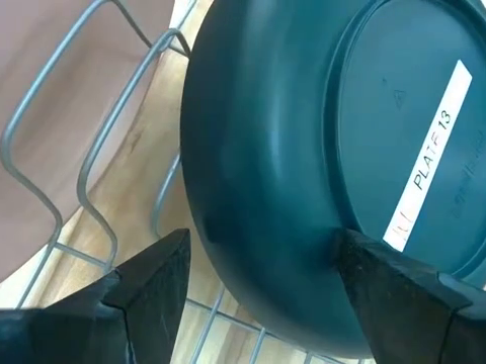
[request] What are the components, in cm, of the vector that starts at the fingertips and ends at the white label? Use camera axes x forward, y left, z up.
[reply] (1.7, -6.0, 1.7)
